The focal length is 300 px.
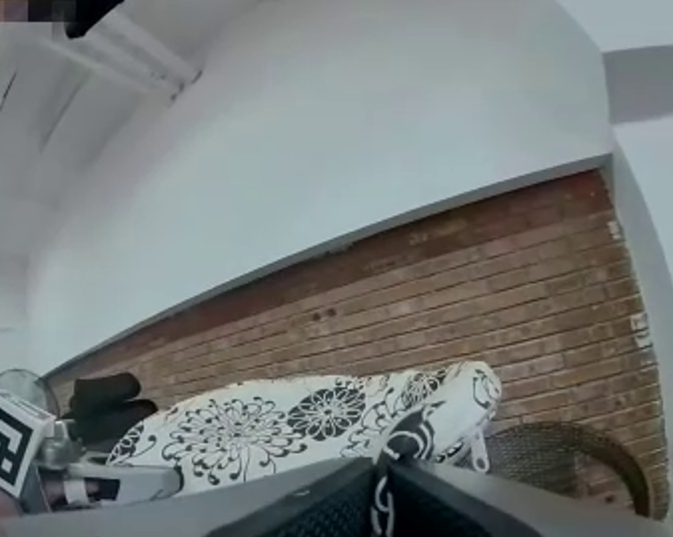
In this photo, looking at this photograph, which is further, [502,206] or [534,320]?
[502,206]

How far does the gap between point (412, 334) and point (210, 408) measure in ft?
2.73

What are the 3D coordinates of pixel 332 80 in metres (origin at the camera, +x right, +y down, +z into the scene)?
(-0.034, -0.801, 1.216)

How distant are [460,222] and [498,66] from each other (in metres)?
0.59

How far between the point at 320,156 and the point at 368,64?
1.471 feet

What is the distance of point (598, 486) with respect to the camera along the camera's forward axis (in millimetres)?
614

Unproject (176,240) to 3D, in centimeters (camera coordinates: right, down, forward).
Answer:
(-82.1, -15.6, 150.7)

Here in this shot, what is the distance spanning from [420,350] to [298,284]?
1.914ft

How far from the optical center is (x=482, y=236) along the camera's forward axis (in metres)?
0.97

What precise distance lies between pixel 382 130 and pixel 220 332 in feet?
3.86

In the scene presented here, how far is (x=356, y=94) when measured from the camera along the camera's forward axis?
1145mm

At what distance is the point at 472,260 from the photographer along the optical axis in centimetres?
97.4

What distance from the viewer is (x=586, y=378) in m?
0.72

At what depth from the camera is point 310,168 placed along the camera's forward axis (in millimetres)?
1176

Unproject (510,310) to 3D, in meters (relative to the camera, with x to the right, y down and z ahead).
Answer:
(0.573, 0.129, 0.884)

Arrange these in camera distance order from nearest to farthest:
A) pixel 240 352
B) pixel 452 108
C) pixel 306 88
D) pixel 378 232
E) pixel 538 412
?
pixel 538 412 < pixel 452 108 < pixel 378 232 < pixel 306 88 < pixel 240 352

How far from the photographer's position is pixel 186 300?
1.42 m

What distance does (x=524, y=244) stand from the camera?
90.0 centimetres

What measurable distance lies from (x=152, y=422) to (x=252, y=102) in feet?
4.98

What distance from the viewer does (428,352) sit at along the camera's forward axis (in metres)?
0.99

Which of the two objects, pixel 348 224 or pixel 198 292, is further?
pixel 198 292

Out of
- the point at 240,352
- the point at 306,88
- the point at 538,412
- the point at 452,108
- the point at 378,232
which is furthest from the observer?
the point at 240,352

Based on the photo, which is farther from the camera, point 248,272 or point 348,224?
point 248,272
